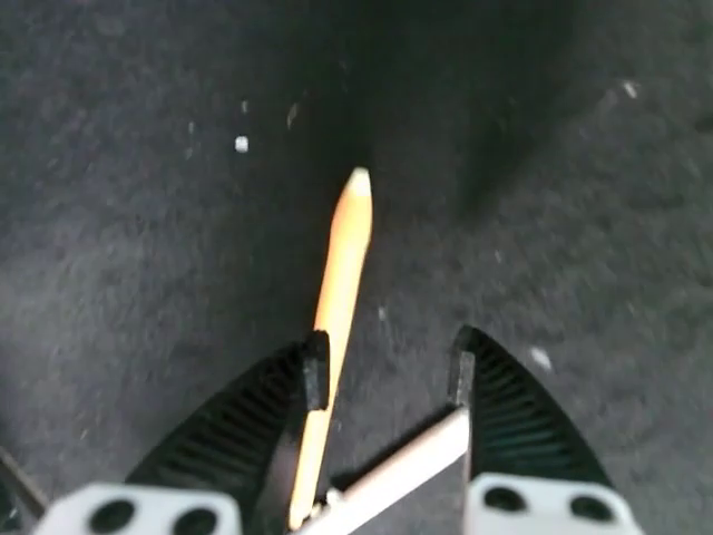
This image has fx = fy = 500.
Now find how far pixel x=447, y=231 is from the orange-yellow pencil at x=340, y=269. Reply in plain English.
My estimate is 4 cm.
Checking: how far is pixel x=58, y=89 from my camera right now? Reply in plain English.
14 cm.
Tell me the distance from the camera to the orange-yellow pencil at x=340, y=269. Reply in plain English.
Roughly 16 cm.
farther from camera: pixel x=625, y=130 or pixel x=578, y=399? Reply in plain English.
Pixel x=578, y=399 is more distant.
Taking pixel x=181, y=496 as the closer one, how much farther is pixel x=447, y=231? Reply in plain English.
About 8 cm.
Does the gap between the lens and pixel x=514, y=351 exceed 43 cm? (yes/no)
No
